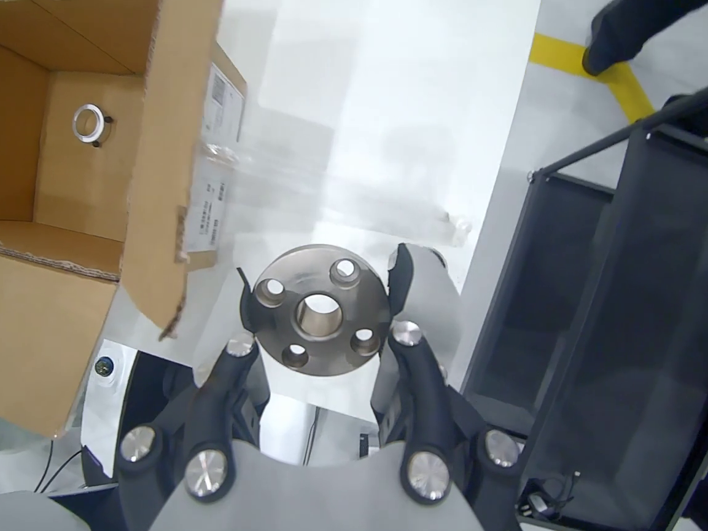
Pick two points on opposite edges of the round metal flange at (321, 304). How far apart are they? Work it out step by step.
True span ~ 5.3 cm
Edge pixels: (318, 244), (325, 375)
Apparent span = sqrt((325 - 318)**2 + (375 - 244)**2) = 131 px
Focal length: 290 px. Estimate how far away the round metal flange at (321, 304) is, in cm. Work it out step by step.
Distance = focal length * true span / apparent span = 290 * 5.3 / 131 = 11.7 cm
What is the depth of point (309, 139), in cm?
35.7
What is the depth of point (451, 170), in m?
0.34
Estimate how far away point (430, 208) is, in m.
0.35
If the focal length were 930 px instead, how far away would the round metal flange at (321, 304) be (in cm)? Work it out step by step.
Distance = focal length * true span / apparent span = 930 * 5.3 / 131 = 37.6 cm
